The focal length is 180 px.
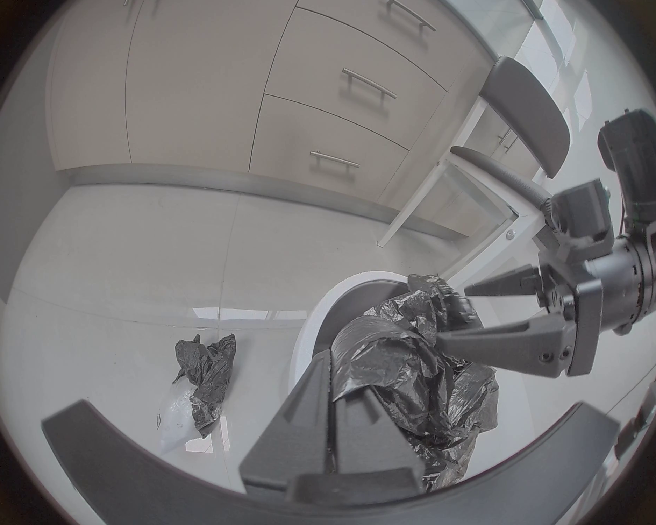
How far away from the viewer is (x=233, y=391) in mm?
253

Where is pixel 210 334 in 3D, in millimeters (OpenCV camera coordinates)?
(-226, 138, 296)

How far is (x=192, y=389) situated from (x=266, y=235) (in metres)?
0.408

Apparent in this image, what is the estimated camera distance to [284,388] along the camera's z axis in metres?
0.292

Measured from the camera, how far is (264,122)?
0.367 metres

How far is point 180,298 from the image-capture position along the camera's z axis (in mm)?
308

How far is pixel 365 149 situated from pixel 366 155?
0.021 meters

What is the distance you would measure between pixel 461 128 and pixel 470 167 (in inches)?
7.33

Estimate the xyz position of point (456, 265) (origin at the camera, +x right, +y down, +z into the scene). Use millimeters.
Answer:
(542, 14, 667)

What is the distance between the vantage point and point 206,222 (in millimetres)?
444

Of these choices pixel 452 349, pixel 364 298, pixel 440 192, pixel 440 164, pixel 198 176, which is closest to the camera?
pixel 452 349

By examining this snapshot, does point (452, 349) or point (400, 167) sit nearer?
point (452, 349)

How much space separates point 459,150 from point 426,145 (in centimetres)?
18.4

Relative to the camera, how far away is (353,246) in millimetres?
622

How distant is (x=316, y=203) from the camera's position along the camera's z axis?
67.9cm

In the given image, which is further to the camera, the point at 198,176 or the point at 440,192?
the point at 440,192

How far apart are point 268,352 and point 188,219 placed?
0.416 metres

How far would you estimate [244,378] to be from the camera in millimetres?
274

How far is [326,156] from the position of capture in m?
0.458

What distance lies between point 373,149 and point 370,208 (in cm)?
28.2

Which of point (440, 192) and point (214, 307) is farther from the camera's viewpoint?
point (440, 192)

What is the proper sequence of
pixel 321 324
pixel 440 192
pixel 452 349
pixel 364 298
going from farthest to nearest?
pixel 440 192, pixel 364 298, pixel 321 324, pixel 452 349

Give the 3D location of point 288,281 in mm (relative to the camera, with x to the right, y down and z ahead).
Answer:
(-98, 46, 441)
